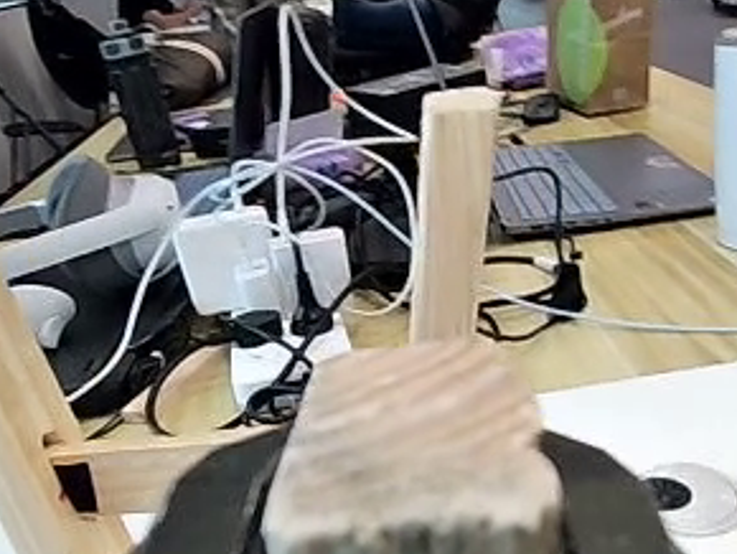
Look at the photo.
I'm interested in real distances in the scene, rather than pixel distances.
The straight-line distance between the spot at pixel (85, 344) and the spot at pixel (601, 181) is 506 mm.
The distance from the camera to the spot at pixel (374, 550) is 62 mm.
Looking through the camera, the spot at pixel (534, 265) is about 630 mm away.
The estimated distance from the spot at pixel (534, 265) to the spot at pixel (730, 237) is 180 mm.
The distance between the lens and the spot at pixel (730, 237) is 661 mm.
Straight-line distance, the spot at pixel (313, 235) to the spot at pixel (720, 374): 311 mm.
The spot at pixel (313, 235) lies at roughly 606 mm from the camera.
